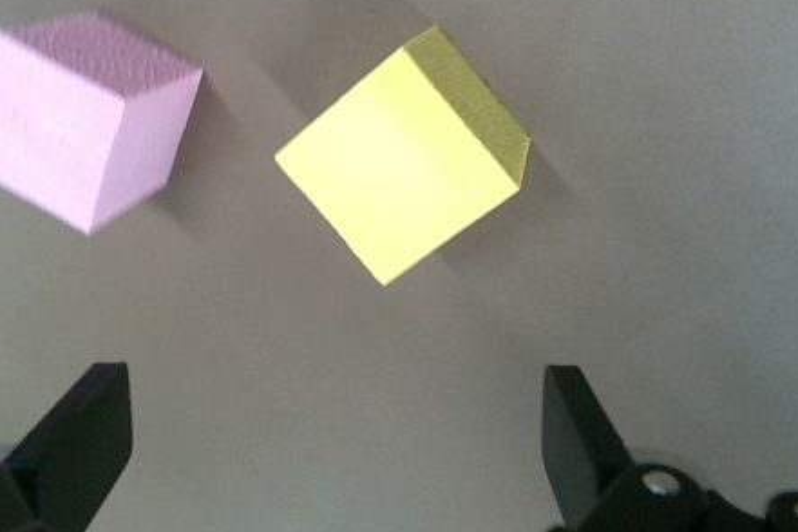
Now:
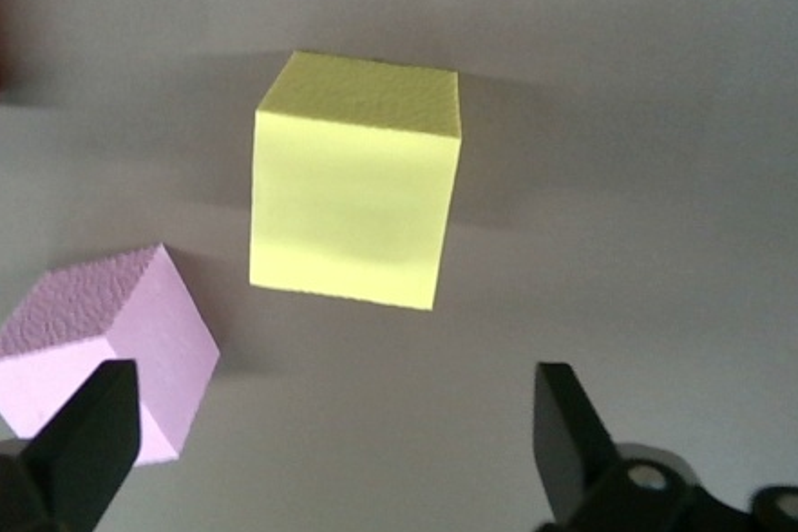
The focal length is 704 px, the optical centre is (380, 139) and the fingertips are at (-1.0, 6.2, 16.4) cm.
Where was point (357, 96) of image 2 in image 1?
[465, 97]
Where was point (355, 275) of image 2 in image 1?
[355, 216]
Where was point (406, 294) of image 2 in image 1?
[378, 258]
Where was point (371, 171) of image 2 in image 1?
[438, 156]
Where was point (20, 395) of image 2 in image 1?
[20, 88]
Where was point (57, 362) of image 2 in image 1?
[71, 90]
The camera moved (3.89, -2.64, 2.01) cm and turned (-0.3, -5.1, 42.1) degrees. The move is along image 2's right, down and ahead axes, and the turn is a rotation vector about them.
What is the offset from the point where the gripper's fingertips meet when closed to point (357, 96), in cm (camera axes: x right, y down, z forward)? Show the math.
Same point in image 1: (465, 97)
Lens distortion: small
Without the rotation = (465, 97) rotated by (0.3, 5.1, -42.1) degrees = (472, 24)
Disparity in x = 472 − 357 = 115 px
Pixels from centre = 472 − 380 = 92 px
Depth = (focal length × move right − pixels from centre × move ahead) / disparity = (704 × 3.89 − 92 × 2.01) / 115 = (2738.56 − 184.92) / 115 = 2553.64 / 115 = 22.2 cm
Right of the camera = (x − centre x) × depth / focal length = (357 − 380) × 22.2 / 704 = -0.7 cm
Down from the camera = (y − centre y) × depth / focal length = (96 − 139) × 22.2 / 704 = -1.4 cm
From the fingertips = (right, down, depth) − fingertips = (-0.7, -1.4, 22.2) − (-1.0, 6.2, 16.4) = (0.3, -7.6, 5.8) cm
Between the fingers? no
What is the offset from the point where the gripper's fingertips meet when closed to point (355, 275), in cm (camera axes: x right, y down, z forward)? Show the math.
Same point in image 1: (355, 216)
Lens distortion: small
Without the rotation = (355, 216) rotated by (0.3, 5.1, -42.1) degrees = (469, 188)
Disparity in x = 469 − 355 = 114 px
Pixels from centre = 469 − 380 = 89 px
Depth = (focal length × move right − pixels from centre × move ahead) / disparity = (704 × 3.89 − 89 × 2.01) / 114 = (2738.56 − 178.89) / 114 = 2559.67 / 114 = 22.5 cm
Right of the camera = (x − centre x) × depth / focal length = (355 − 380) × 22.5 / 704 = -0.8 cm
Down from the camera = (y − centre y) × depth / focal length = (275 − 139) × 22.5 / 704 = 4.3 cm
From the fingertips = (right, down, depth) − fingertips = (-0.8, 4.3, 22.5) − (-1.0, 6.2, 16.4) = (0.2, -1.9, 6.1) cm
Between the fingers? no
